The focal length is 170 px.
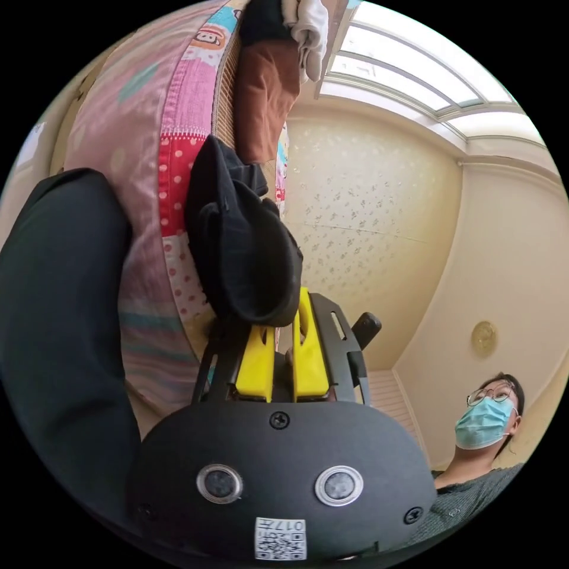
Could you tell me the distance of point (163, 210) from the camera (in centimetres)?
14.6

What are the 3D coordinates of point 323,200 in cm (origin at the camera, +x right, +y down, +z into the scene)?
(38.7, -92.4, 155.3)

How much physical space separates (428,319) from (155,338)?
2966mm

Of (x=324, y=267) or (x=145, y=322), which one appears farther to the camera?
(x=324, y=267)

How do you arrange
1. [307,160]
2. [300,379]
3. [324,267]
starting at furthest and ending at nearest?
[324,267] → [307,160] → [300,379]

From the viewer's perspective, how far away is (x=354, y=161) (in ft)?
4.319

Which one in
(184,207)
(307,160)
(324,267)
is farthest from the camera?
(324,267)

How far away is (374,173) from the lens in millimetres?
1347

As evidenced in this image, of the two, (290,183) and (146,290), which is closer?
(146,290)

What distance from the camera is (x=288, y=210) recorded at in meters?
1.623

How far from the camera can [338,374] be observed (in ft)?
0.213

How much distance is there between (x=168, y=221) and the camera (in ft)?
0.514

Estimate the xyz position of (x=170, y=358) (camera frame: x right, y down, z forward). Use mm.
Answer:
(-213, 126, 249)

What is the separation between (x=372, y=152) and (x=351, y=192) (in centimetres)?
52.8

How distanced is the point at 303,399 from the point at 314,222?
5.909 ft

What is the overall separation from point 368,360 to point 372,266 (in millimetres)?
1707

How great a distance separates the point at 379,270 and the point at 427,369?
1.758 metres

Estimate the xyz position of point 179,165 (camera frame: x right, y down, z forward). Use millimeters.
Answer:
(-121, -141, 134)

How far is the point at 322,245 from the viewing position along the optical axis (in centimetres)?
177.5

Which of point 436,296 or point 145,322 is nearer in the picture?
point 145,322

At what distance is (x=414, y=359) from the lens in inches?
83.85

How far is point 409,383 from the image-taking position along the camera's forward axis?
2.110 m

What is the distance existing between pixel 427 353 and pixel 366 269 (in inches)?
66.34
